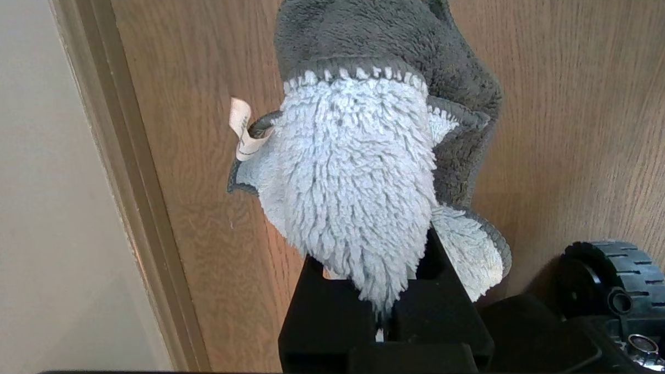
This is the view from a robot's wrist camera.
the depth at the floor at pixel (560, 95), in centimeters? About 43.0 cm
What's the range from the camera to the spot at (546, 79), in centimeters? About 42.1 cm
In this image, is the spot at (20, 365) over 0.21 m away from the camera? Yes
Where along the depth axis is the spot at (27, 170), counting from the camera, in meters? About 0.314 m
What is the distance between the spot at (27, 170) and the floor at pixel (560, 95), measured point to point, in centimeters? About 56.3 cm
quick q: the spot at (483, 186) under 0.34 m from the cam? No
